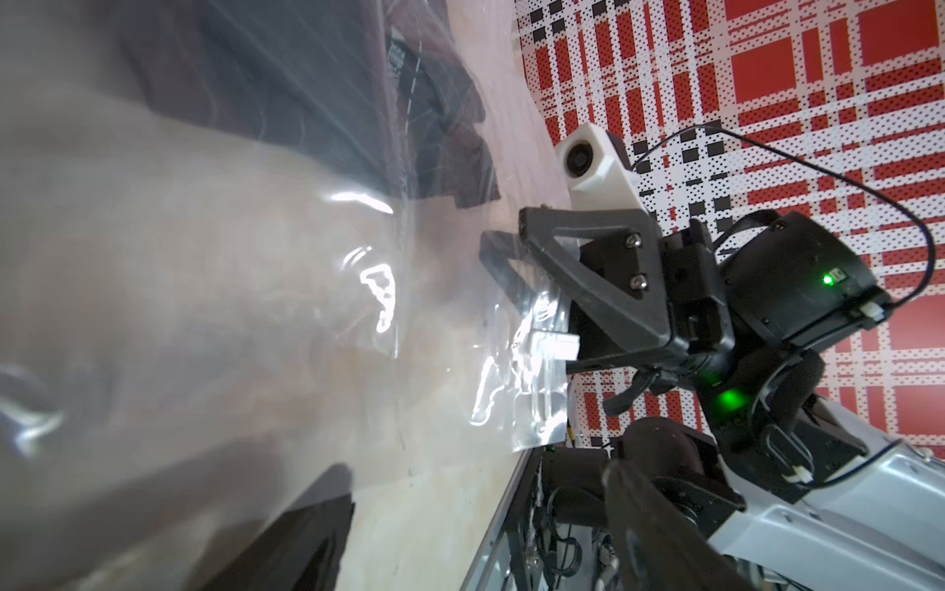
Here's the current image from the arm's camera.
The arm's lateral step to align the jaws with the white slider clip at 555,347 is 36 millimetres right.
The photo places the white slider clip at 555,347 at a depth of 152 millimetres.
